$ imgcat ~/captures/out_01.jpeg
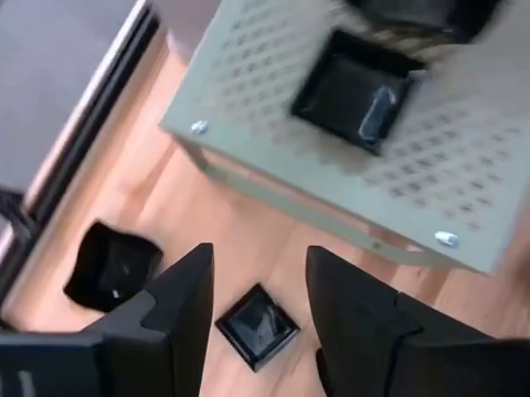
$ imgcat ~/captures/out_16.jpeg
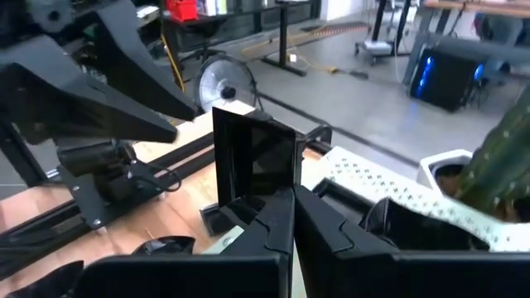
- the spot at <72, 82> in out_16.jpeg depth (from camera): 13 cm.
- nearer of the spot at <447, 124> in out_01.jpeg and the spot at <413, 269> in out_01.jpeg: The spot at <447, 124> in out_01.jpeg.
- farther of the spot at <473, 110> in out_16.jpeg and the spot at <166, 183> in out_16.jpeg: The spot at <473, 110> in out_16.jpeg.
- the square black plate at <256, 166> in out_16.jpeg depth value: 13 cm.
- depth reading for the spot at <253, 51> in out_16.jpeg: 370 cm.
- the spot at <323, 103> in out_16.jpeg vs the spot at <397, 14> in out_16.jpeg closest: The spot at <323, 103> in out_16.jpeg.
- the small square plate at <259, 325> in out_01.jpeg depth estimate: 36 cm.
